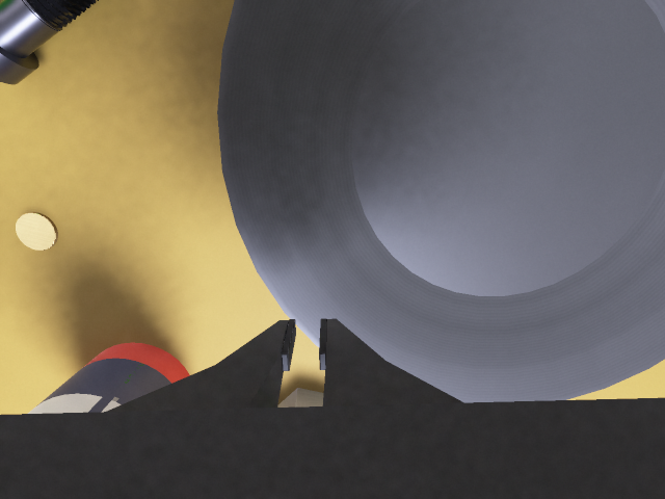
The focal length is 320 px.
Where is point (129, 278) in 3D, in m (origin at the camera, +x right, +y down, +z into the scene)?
(-0.108, 0.015, 0.170)

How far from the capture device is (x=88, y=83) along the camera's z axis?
0.146 meters

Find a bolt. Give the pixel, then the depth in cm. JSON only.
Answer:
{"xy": [31, 31], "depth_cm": 12.6}

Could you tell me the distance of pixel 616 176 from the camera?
15.7cm

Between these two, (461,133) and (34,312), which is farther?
(34,312)

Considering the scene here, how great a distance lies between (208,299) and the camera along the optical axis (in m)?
0.174

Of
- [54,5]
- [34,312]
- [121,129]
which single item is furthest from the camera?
[34,312]

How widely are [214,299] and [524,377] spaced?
17.0cm

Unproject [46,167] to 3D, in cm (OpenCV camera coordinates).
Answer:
(-13.9, -3.9, 15.5)

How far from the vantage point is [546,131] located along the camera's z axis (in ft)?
0.494

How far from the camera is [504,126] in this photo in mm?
150

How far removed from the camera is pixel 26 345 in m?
0.180

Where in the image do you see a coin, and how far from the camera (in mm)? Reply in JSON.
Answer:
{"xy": [36, 231], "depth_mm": 161}

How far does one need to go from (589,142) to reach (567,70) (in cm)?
3.5

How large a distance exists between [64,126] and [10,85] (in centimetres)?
2.7

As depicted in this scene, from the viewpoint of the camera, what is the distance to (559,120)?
0.149 metres

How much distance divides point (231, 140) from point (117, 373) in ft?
0.407

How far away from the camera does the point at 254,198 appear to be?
5.55 inches

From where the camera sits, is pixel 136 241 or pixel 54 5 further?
pixel 136 241

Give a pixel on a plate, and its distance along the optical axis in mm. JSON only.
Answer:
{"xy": [457, 182], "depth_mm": 156}
